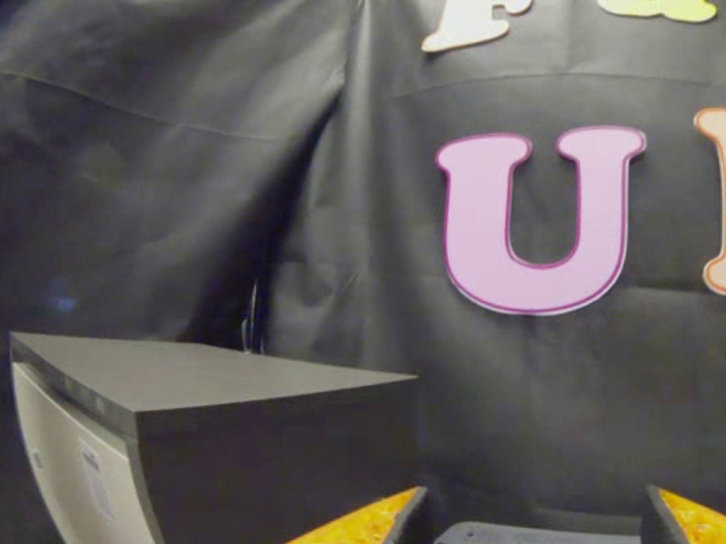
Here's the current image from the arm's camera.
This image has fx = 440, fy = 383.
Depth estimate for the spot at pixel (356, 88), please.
79.2cm
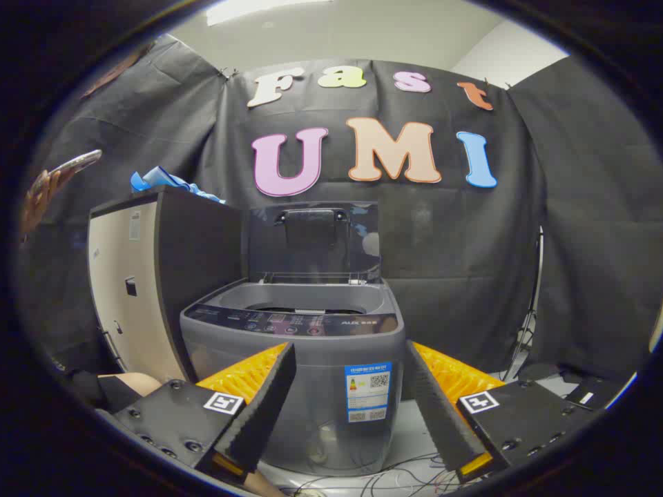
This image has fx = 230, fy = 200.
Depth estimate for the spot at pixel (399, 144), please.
69.6cm
